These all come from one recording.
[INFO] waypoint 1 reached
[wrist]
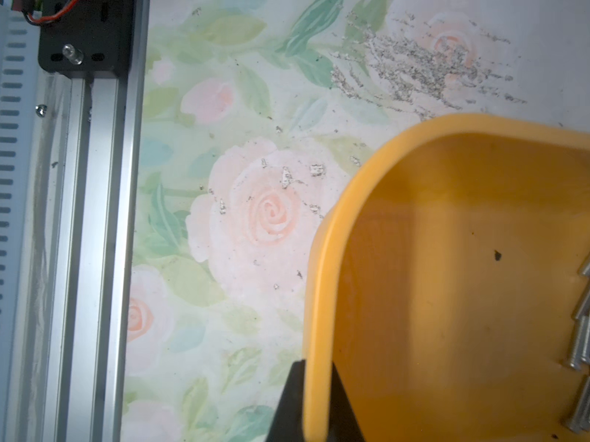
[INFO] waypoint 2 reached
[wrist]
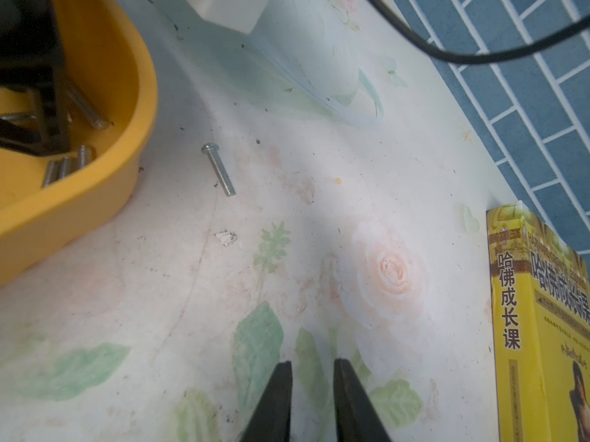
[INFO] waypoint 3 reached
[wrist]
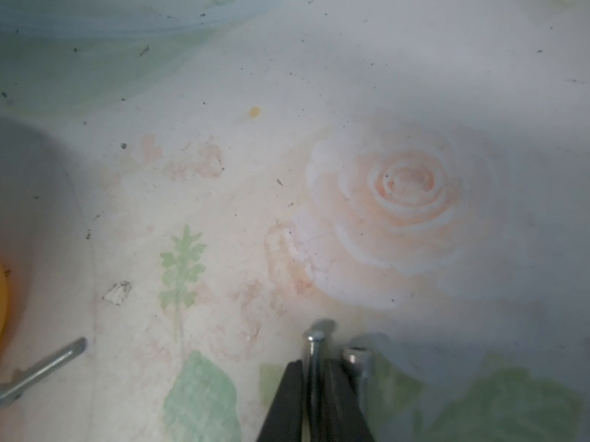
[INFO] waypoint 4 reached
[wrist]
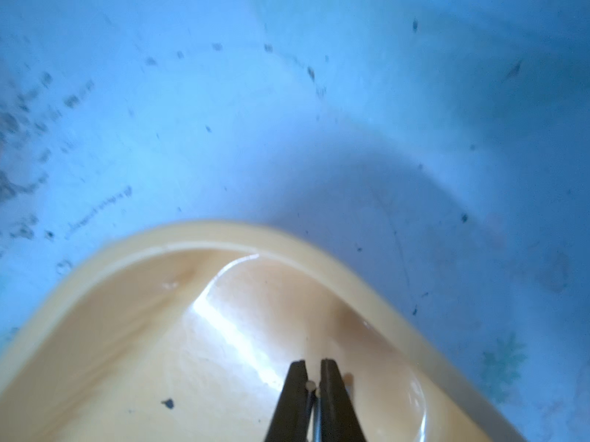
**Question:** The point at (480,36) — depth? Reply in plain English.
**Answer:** Around 11cm.

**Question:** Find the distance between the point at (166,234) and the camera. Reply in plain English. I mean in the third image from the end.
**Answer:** Depth: 15cm.

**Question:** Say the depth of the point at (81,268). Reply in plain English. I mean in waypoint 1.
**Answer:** It's about 21cm away.

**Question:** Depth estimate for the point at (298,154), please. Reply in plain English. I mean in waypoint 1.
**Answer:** Approximately 20cm.

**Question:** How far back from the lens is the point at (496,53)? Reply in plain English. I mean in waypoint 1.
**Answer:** The point at (496,53) sits about 19cm away.

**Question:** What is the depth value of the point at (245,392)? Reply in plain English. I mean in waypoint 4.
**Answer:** That's 11cm.

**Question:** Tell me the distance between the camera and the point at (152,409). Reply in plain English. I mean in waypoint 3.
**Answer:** Its depth is about 10cm.

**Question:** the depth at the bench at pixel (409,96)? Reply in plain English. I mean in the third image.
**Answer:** 13cm or so.

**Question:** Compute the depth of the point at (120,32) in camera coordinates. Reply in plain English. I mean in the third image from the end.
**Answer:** About 11cm from the camera.

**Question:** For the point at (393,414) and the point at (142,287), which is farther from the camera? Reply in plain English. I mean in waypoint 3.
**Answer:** The point at (142,287), it's more distant.

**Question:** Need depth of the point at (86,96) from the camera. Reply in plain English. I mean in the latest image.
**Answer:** I'd say 12cm.

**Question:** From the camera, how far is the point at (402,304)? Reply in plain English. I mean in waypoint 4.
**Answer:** That's 12cm.

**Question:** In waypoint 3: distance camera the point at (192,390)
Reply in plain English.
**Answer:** I'd estimate 10cm.

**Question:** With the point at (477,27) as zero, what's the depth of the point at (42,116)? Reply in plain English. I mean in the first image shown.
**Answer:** The point at (42,116) is farther by 4cm.

